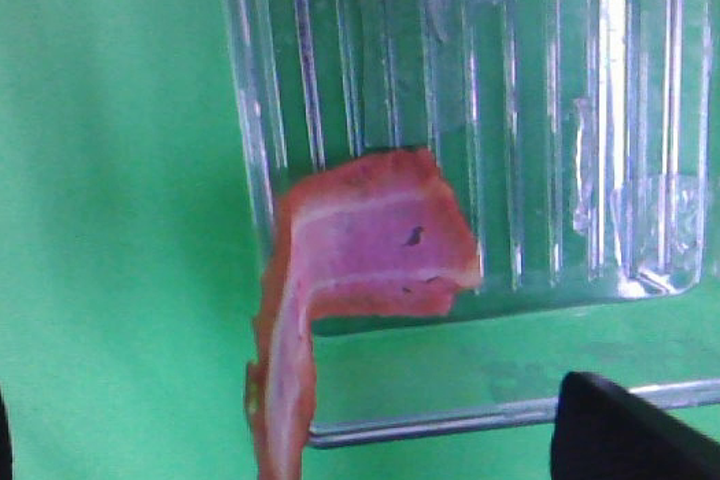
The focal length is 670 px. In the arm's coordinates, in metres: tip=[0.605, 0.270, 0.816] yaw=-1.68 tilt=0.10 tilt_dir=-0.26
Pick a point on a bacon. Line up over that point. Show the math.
Bacon: at (353, 292)
Spot straight below the gripper: (281, 424)
Gap right in the image ≈ 0.023 m
Gap up in the image ≈ -0.002 m
Image right, in the arm's axes = (cos(yaw), sin(yaw)) = (cos(-1.68), sin(-1.68)) = (-0.109, -0.994)
Image up, in the arm's axes = (-sin(yaw), cos(yaw)) = (0.994, -0.109)
Move = gap right × image right + gap up × image up = 0.023 × (-0.109, -0.994) + (-0.002) × (0.994, -0.109) = (-0.004, -0.023) m
New position = tip + move = (0.605, 0.270) + (-0.004, -0.023) = (0.601, 0.247) m
Length of the move = √((-0.004)² + (-0.023)²) = 0.023 m
Lined up before moving (within 0.02 m)? 0.023 ≥ 0.02, so no
